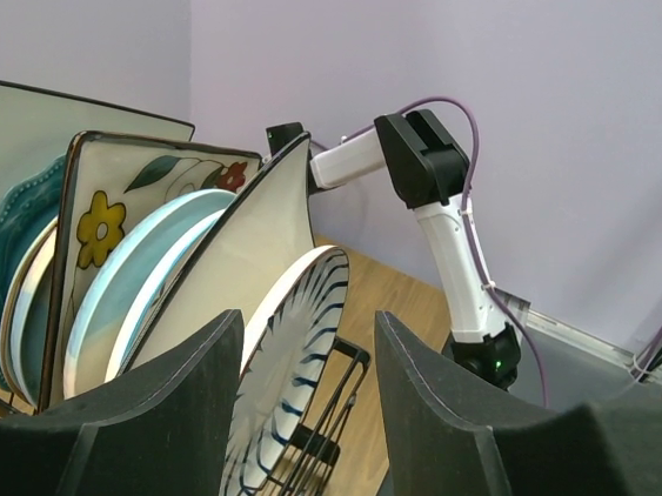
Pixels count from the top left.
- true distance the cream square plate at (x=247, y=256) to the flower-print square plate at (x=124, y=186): 0.089 meters
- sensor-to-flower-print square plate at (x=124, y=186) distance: 0.283 meters
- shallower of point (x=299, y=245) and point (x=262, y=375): Point (x=262, y=375)
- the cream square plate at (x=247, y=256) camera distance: 0.280 meters
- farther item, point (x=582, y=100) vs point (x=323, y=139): Point (x=323, y=139)
